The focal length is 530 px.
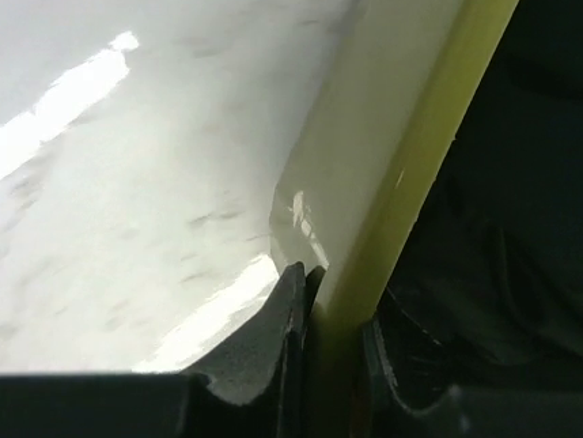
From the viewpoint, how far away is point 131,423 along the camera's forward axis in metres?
0.035

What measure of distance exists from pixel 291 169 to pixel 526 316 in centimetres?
16.0

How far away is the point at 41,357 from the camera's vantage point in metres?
0.268

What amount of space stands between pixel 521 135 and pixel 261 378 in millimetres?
237

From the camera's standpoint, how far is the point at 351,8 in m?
0.254

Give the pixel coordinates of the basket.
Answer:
(375, 142)

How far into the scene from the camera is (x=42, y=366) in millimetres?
269

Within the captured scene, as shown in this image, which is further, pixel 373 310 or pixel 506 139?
pixel 506 139

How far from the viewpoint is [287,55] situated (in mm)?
254

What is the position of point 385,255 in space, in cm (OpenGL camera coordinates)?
(1.8, -0.7, -10.1)

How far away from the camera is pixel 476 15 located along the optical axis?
9.0 centimetres

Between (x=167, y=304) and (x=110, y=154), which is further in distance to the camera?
(x=167, y=304)

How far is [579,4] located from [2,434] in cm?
28.7

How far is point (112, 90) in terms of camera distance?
242 mm

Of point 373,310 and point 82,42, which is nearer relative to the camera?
point 373,310

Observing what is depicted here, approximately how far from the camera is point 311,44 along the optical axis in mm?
255

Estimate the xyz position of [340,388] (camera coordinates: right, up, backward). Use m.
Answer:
(0.010, -0.033, -0.104)

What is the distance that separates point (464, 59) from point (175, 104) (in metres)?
0.180
